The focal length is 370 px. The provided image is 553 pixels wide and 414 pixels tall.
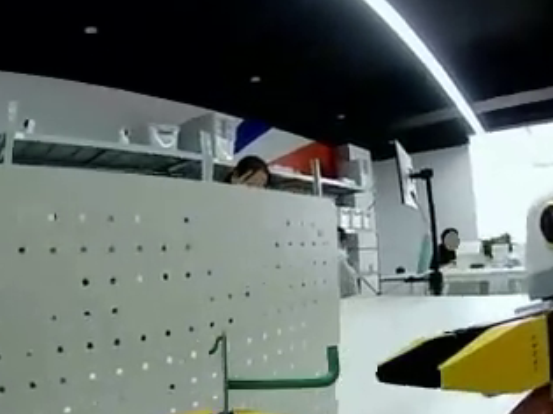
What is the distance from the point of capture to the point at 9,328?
20.3 centimetres

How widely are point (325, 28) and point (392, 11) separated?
0.743 meters

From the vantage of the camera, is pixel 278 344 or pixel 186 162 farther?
pixel 186 162

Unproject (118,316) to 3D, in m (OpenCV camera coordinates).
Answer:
(-0.127, 0.089, 0.274)

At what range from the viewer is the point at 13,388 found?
0.195 metres

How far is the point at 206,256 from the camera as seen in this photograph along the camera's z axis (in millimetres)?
353

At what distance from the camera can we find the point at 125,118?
300.7 centimetres

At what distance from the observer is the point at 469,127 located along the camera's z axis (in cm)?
505.0

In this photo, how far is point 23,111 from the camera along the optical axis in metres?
2.294

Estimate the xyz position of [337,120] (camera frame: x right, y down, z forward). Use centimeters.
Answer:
(80.8, -111.5, 466.7)

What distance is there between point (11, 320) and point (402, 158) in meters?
2.171

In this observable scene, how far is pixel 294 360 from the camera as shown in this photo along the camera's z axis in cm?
43.9

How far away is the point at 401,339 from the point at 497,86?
173.72 inches

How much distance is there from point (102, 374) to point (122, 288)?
7.5cm

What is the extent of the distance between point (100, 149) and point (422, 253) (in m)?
2.228

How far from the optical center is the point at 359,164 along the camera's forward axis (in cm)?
532.9

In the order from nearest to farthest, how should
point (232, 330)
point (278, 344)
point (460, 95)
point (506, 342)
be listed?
point (506, 342)
point (232, 330)
point (278, 344)
point (460, 95)

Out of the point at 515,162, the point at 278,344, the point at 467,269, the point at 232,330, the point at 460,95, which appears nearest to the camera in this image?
the point at 232,330

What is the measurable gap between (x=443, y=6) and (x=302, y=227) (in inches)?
123.79

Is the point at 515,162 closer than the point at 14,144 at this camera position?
No

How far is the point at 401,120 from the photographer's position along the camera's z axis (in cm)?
491.2

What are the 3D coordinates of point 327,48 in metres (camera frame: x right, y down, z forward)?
(0.504, -1.447, 3.171)
